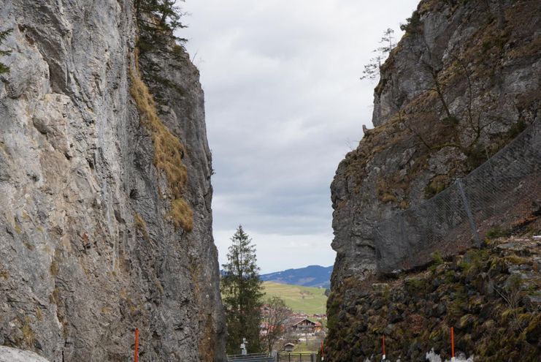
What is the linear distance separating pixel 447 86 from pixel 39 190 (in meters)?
19.5

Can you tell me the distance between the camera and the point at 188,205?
25.9 metres

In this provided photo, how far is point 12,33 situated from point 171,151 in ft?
42.6

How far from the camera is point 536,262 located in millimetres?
9820

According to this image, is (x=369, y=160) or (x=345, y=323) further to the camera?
(x=369, y=160)

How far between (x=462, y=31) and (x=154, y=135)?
55.0ft

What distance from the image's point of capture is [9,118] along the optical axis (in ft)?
37.4

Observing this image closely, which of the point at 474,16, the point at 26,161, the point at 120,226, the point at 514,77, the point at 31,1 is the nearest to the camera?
the point at 26,161

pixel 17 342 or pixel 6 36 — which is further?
pixel 6 36

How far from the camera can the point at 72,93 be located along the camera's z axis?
14422 millimetres

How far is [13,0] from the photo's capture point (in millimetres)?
13219

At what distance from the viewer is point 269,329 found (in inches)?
2264

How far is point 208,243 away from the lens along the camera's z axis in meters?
27.9

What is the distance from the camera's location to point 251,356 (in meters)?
41.3

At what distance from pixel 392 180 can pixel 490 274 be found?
14.5 meters

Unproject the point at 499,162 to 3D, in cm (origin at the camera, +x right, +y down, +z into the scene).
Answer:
(638, -51, 1400)

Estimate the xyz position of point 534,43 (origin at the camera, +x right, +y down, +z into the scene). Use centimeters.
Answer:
(1047, -545, 1992)

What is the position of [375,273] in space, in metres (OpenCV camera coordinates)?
(4.87, 4.26, 23.23)

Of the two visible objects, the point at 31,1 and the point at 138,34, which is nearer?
the point at 31,1

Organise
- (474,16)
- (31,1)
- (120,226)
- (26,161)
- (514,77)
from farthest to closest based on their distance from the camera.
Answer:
(474,16), (514,77), (120,226), (31,1), (26,161)

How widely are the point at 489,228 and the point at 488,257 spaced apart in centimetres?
262

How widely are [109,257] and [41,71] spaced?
549 centimetres

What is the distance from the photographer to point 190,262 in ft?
80.0
